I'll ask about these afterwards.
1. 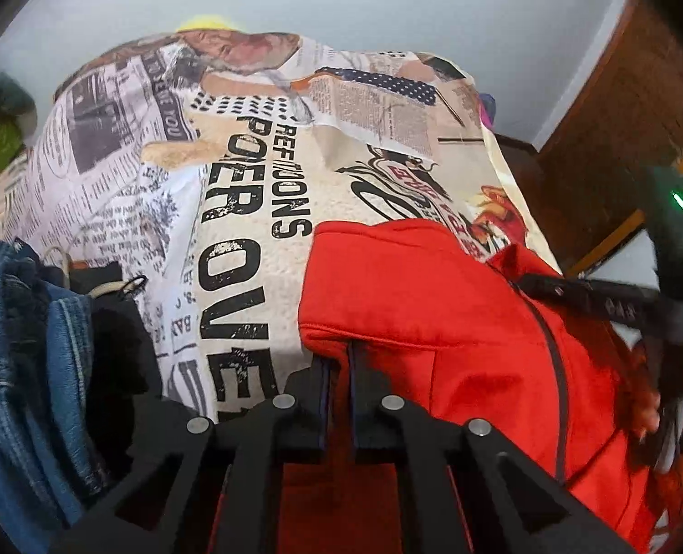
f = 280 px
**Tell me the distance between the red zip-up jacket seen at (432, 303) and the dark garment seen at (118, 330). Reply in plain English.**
The distance is about 19.0 centimeters.

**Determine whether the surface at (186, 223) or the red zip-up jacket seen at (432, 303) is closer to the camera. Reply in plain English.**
That's the red zip-up jacket seen at (432, 303).

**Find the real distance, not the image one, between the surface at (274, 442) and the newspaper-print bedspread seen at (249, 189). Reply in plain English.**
I get 14.9 centimeters.

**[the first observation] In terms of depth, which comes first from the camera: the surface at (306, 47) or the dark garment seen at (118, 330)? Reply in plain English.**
Going with the dark garment seen at (118, 330).

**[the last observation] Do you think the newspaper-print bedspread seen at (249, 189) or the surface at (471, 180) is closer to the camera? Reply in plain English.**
The newspaper-print bedspread seen at (249, 189) is in front.

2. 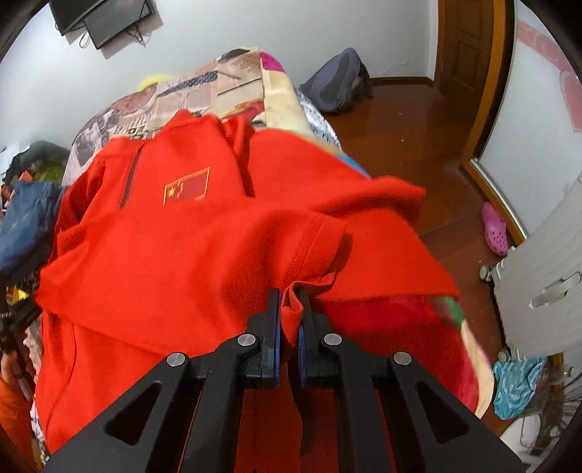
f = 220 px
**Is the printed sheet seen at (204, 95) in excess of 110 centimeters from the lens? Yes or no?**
no

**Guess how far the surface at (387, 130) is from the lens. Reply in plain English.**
It's about 102.1 centimeters away.

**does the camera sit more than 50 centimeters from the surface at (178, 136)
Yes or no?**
no

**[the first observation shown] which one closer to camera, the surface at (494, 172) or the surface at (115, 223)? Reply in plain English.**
The surface at (115, 223), I think.

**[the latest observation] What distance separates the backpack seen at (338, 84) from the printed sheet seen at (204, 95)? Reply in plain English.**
approx 87.0 centimeters

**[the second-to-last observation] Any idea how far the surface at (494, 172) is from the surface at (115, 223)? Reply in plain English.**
Straight line: 51.9 centimeters.

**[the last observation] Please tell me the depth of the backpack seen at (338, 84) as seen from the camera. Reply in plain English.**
It's about 100.3 centimeters away.

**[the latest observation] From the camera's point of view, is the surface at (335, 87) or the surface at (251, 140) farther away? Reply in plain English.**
The surface at (335, 87), it's more distant.

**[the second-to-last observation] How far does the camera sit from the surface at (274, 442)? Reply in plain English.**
Around 6.2 centimeters.

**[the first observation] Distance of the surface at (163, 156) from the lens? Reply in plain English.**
Estimated at 18.4 centimeters.

